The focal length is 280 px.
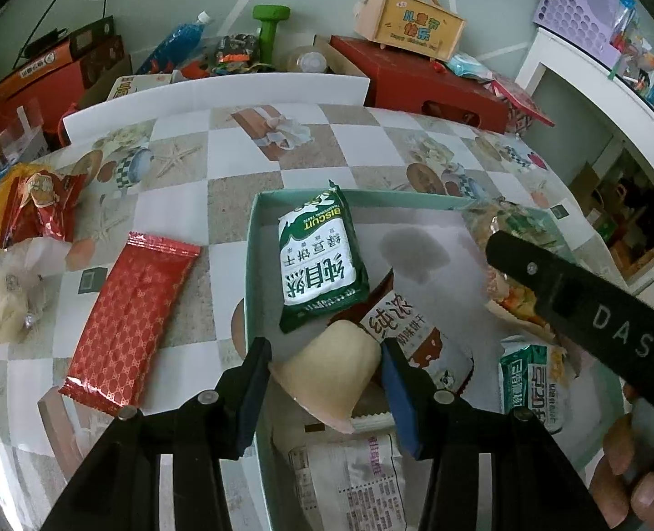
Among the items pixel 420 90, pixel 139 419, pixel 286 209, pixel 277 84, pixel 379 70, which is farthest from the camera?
pixel 420 90

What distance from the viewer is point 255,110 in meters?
0.260

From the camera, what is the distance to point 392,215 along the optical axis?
8.03 inches

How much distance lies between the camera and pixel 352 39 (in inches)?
17.63

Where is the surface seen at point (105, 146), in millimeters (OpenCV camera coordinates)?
(-226, -125, 200)

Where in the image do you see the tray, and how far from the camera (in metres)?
[251, 279], 0.141 metres

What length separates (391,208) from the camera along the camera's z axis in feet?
0.654

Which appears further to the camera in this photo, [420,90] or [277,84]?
[420,90]

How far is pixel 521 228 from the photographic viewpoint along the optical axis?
0.122 metres

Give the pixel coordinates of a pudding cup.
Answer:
[324,377]

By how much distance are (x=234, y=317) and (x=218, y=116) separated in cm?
21.5

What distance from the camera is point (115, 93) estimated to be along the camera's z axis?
269 millimetres

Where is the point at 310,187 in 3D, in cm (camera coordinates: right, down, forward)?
(-1.3, -6.4, 22.0)

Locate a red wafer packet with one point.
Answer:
(131,320)

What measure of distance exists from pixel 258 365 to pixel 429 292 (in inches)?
5.07

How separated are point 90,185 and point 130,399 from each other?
0.200 m

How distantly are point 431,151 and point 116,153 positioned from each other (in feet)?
1.095

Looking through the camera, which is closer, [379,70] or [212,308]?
[212,308]

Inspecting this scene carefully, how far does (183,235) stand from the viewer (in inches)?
6.93

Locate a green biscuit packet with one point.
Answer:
(319, 261)

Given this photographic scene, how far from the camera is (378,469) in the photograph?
0.101m
